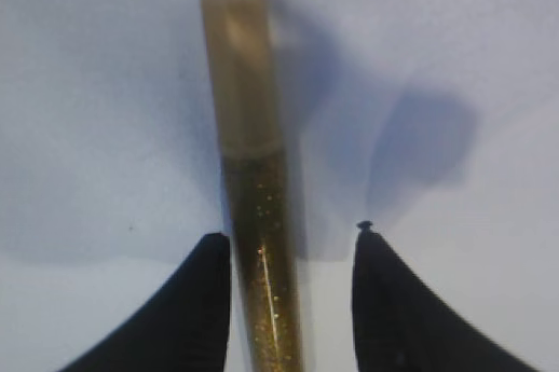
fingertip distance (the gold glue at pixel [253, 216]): 1.8 centimetres
